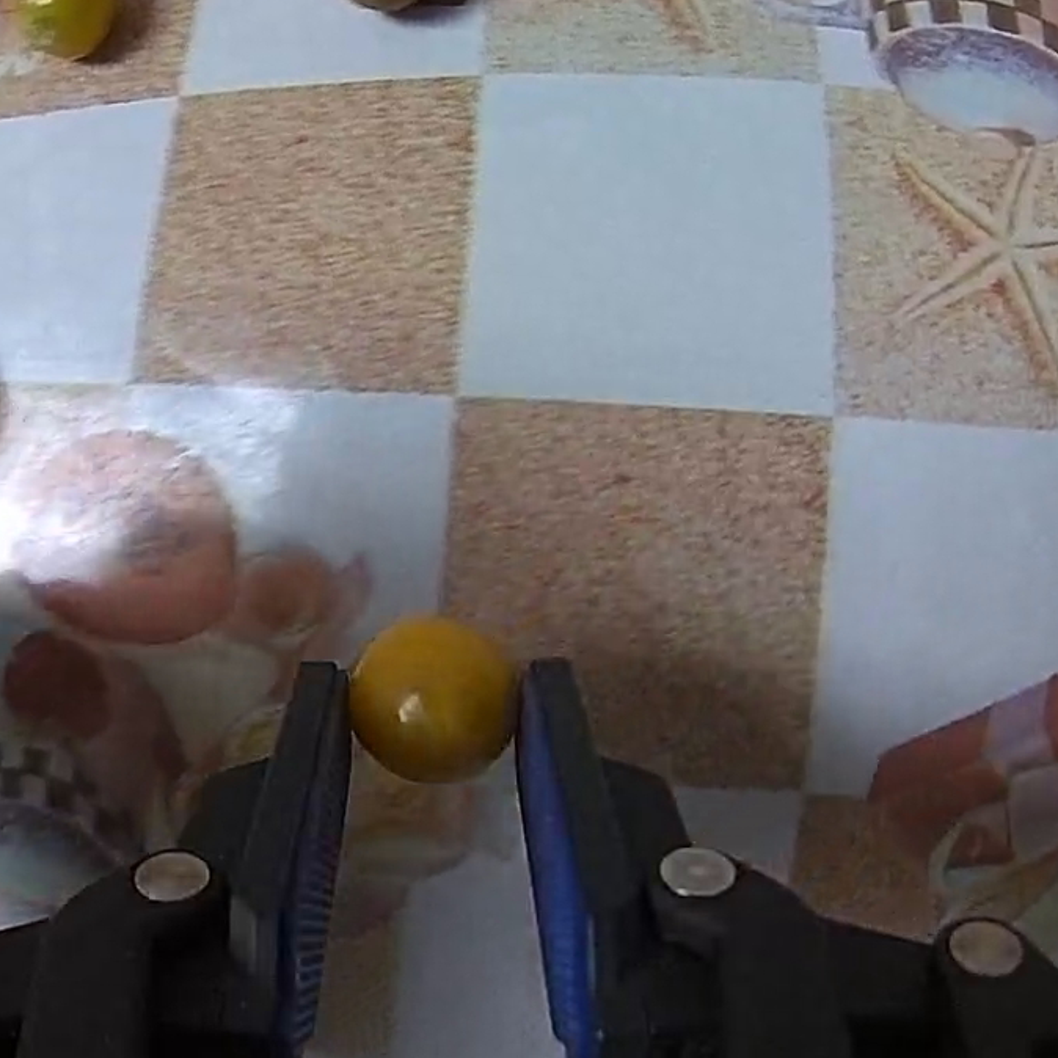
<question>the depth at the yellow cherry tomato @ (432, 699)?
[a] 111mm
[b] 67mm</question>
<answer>[a]</answer>
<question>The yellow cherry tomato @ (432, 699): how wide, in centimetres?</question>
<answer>2.0cm</answer>
